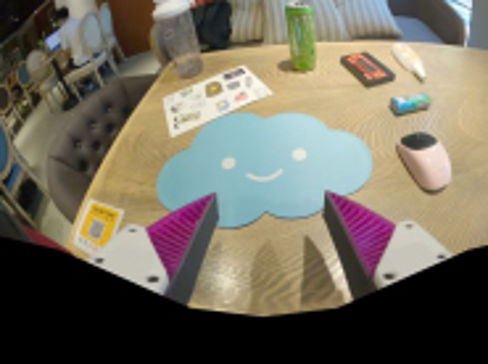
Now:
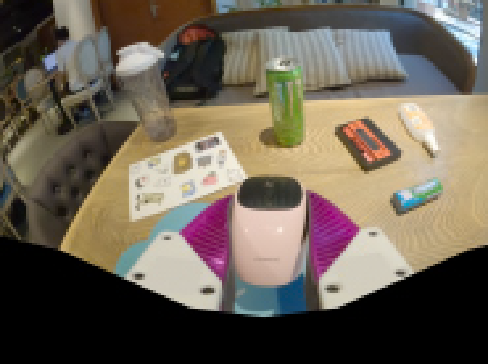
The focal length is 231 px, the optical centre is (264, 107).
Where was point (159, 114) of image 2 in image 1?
[189, 54]
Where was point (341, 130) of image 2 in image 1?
[345, 59]
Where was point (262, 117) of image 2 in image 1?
[278, 53]
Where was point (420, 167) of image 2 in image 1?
[411, 87]
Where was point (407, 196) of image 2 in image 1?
[402, 101]
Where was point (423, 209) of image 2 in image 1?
[416, 115]
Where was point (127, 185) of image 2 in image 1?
[163, 112]
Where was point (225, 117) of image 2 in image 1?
[245, 55]
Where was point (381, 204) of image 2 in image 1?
[381, 109]
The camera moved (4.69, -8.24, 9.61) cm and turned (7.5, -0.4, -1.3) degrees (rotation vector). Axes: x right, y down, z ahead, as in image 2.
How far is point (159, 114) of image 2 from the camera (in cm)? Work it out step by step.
Match in image 1: (189, 54)
Lens distortion: too large to triangulate
Depth by eye ≈ 45.6 cm
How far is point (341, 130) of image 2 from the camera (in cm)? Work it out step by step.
Match in image 1: (345, 59)
Lens distortion: too large to triangulate
Depth by eye ≈ 41.3 cm
